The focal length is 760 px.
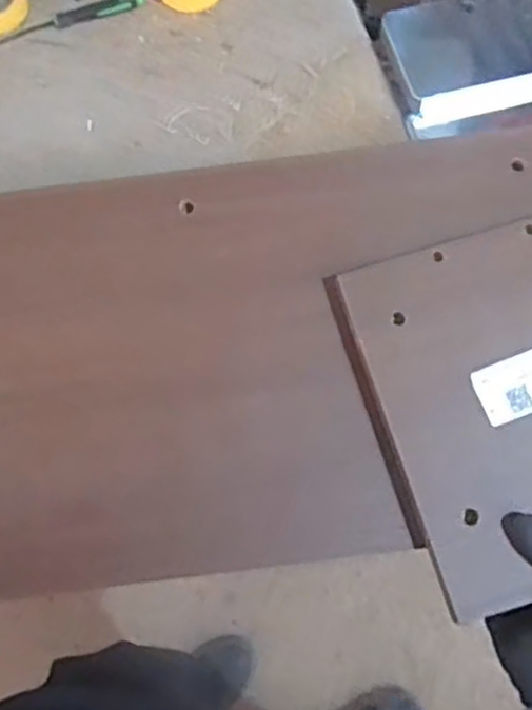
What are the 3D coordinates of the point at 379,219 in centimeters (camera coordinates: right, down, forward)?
(8.9, -10.8, 59.7)

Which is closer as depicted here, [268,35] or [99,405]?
[99,405]

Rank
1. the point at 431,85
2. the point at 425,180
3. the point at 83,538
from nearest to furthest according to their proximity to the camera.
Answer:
1. the point at 83,538
2. the point at 425,180
3. the point at 431,85

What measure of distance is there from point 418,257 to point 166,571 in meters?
0.296

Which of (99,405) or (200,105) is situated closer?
(99,405)

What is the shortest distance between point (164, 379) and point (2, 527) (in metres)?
0.157

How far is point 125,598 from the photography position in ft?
4.946

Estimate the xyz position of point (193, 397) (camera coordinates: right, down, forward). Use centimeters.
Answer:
(-5.6, 3.2, 57.6)

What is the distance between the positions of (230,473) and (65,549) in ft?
0.427

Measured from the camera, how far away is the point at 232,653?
140.7 centimetres

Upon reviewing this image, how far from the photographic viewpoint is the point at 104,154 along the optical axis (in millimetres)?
669

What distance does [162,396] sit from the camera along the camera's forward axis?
0.574 metres

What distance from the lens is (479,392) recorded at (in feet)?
1.818

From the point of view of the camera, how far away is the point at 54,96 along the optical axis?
694 millimetres

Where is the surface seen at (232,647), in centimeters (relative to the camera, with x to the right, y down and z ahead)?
(-6.4, 53.3, 141.7)

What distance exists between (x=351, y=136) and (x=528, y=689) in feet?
1.508

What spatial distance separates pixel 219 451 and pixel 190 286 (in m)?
0.129

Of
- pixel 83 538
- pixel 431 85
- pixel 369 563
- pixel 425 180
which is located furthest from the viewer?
pixel 369 563

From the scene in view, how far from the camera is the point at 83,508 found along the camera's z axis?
0.550 metres

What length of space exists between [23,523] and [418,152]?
1.361 ft

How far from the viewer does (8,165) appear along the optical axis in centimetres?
66.2

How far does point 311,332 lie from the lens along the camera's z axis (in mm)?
580

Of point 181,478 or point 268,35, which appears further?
point 268,35
